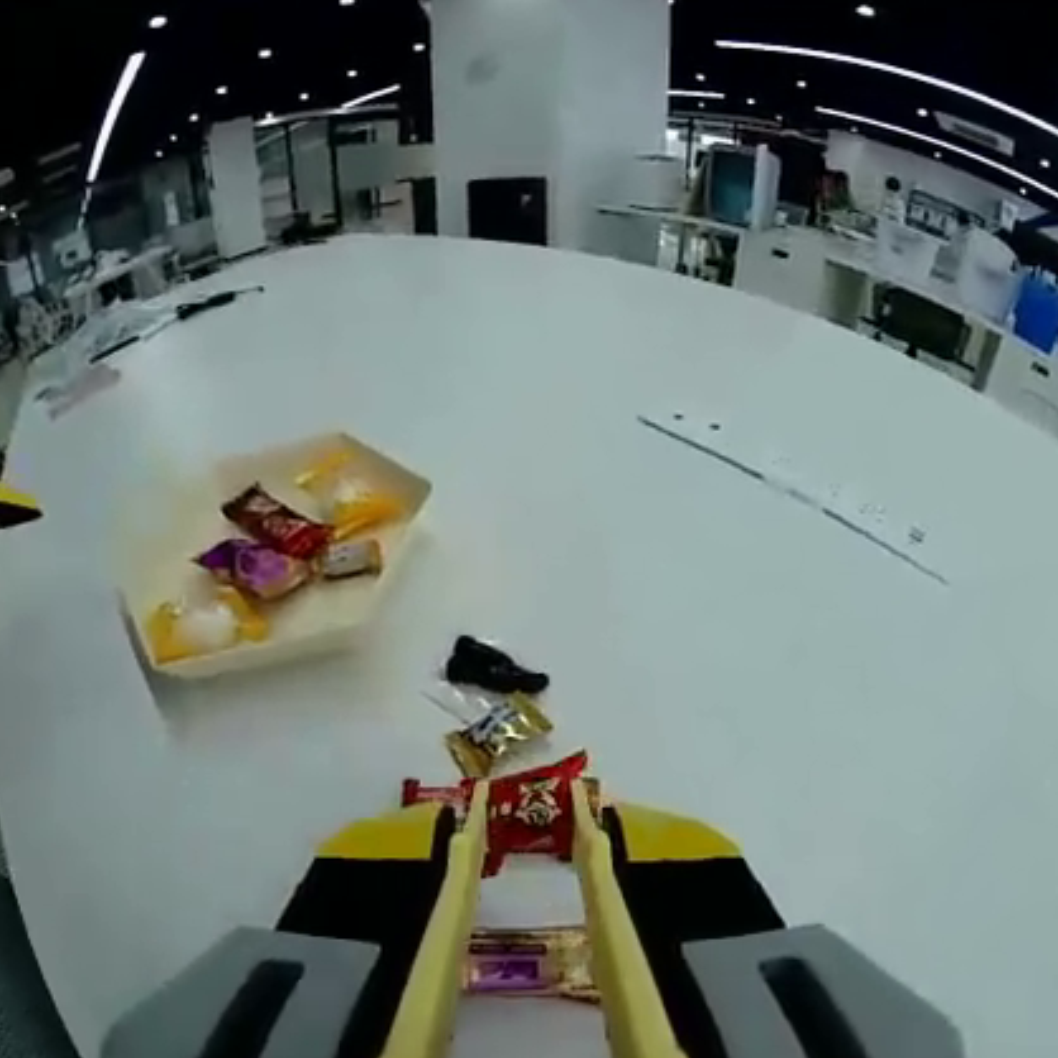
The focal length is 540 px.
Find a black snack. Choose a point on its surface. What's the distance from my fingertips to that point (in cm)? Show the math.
Where the fingertips would meet: pixel (578, 794), depth ≈ 12.8 cm
Black snack: pixel (477, 664), depth ≈ 26.0 cm
Ahead = object depth - fingertip depth = 26.0 - 12.8 = 13.2 cm
Right of the fingertips ≈ -3.9 cm
Down from the fingertips ≈ -1.2 cm
Total distance = √(ahead² + right² + down²) = √(13.2² + (-3.9)² + (-1.2)²) = 13.8 cm
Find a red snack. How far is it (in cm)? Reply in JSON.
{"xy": [256, 512], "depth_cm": 33.1}
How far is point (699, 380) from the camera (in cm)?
52.4
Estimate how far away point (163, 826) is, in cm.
19.2
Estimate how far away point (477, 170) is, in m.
2.449
